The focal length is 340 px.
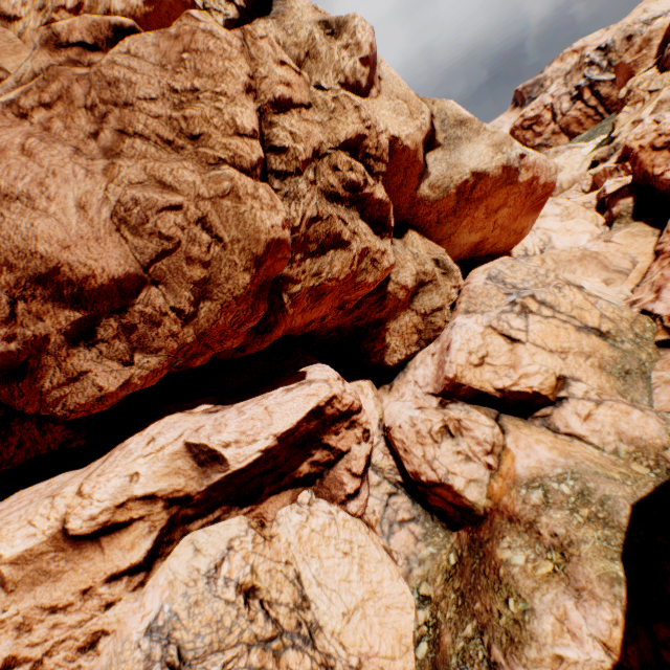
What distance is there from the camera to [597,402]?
1010cm

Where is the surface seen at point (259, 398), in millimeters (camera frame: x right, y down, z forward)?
(-2331, 1945, 10289)

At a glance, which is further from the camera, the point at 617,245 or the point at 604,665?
the point at 617,245

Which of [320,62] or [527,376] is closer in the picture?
[527,376]

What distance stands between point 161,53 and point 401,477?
578 inches

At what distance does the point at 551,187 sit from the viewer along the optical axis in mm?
14305

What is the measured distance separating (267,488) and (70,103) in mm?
11381

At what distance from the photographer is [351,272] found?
35.1ft

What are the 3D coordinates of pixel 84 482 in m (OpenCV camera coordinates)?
(-6.00, 3.52, 8.02)

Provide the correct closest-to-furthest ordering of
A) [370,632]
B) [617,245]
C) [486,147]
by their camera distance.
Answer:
[370,632] → [486,147] → [617,245]

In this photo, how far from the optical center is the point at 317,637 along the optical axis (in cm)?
931

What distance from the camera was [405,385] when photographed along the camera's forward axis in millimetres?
14344

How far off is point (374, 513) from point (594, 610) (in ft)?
22.2

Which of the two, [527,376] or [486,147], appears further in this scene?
[486,147]

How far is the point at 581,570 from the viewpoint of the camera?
24.5ft

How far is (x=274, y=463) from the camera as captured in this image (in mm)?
10336

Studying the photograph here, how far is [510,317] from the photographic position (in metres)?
11.9

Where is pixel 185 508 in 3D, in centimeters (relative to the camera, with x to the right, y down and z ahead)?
(-395, 459, 888)

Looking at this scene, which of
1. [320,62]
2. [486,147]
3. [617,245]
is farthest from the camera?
[617,245]

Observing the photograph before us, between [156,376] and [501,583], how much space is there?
10.3 meters

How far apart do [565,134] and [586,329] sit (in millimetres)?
85770

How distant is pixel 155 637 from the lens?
7.37 meters

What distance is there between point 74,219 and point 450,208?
12647mm
